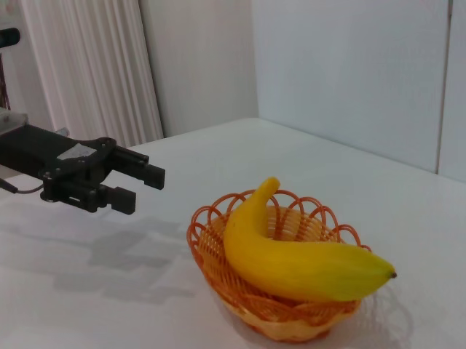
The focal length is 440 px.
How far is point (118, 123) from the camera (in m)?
1.665
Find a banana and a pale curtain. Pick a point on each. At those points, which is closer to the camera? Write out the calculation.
Banana: pixel (292, 262), depth ≈ 27.6 cm
Pale curtain: pixel (88, 65), depth ≈ 154.7 cm
Compare the depths: 27.6 < 154.7
Closer to the camera: banana
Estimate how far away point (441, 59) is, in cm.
47.6
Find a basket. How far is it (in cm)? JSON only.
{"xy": [218, 225], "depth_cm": 39.4}
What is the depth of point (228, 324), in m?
0.318
